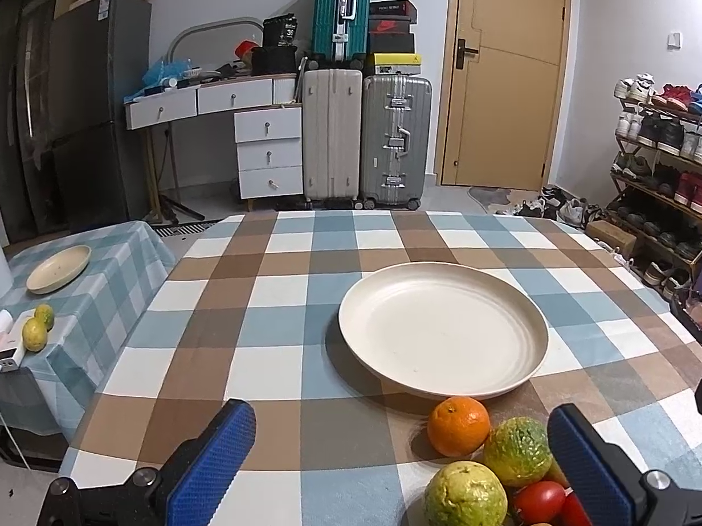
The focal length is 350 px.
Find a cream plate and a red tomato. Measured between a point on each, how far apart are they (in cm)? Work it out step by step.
Cream plate: pixel (436, 328), depth ≈ 37.5 cm
Red tomato: pixel (538, 503), depth ≈ 19.0 cm
Offset across the image ≈ 11.6 cm
Depth offset = 37.5 − 19.0 = 18.5 cm
Total distance = √(offset across the image² + depth offset²) = √(11.6² + 18.5²) = 21.8 cm
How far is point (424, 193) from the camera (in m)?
2.47
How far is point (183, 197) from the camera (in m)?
2.10
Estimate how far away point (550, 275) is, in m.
0.51
